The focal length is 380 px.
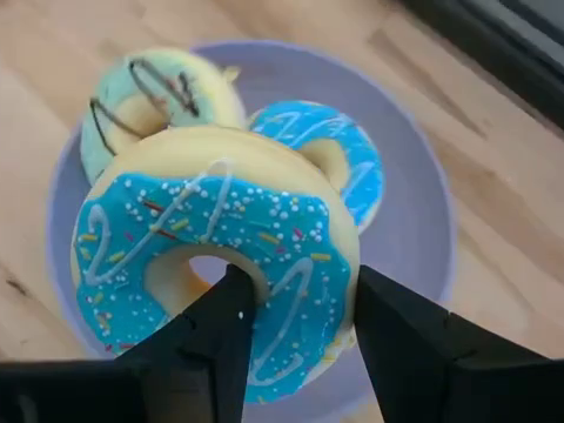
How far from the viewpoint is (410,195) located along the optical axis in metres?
0.217

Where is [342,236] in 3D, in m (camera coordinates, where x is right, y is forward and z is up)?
(0.014, 0.093, -0.006)

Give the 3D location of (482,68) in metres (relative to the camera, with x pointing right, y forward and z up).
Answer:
(0.139, 0.271, 0.099)

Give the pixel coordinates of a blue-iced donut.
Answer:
(215, 267)

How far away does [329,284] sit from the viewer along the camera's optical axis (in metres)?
0.092

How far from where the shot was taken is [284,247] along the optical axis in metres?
0.089

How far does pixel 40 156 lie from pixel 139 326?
0.154 m

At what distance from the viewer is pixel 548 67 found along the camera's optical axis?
26.1 cm

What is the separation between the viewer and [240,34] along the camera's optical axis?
0.251 m

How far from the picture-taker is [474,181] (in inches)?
9.44

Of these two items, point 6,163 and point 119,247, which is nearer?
point 119,247

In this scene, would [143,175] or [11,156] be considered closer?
[143,175]

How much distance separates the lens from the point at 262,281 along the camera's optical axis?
9.2 centimetres

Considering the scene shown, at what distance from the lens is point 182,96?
15.8 centimetres

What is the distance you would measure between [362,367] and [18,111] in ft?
0.760

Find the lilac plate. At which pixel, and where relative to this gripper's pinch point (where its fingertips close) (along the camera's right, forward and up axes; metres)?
(417, 223), offset (0.069, 0.103, 0.013)

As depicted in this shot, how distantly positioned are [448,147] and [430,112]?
2.6cm
